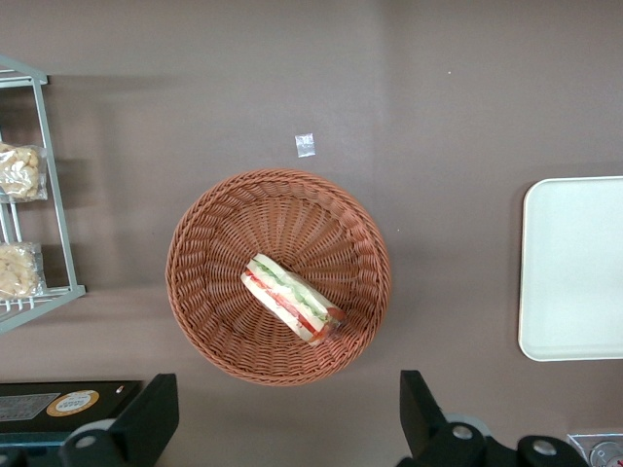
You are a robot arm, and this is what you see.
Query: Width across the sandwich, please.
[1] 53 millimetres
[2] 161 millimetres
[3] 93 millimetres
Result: [1] 53 millimetres
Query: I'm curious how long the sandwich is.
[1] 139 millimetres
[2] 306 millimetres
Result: [1] 139 millimetres
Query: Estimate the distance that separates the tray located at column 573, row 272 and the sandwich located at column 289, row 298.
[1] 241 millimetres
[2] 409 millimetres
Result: [2] 409 millimetres
